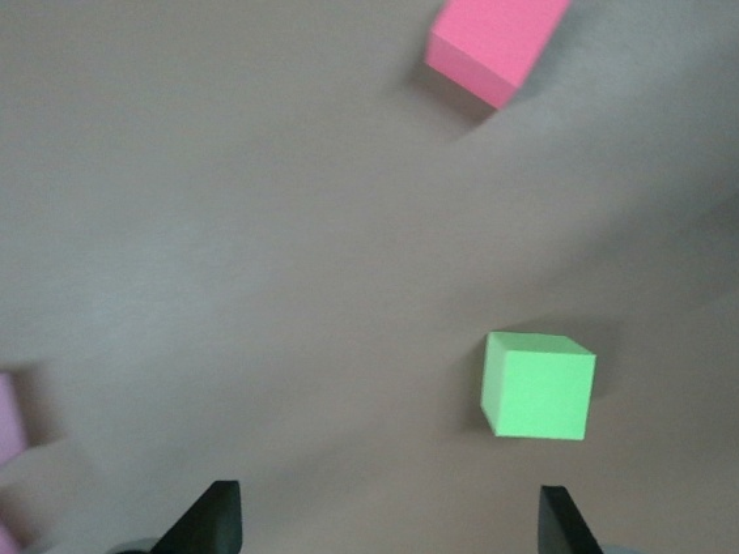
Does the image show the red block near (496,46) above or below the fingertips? above
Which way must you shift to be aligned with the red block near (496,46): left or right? right
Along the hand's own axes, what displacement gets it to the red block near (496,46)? right: 5.3 cm, up: 20.9 cm and forward: 14.7 cm
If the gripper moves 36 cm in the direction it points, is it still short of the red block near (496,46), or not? no
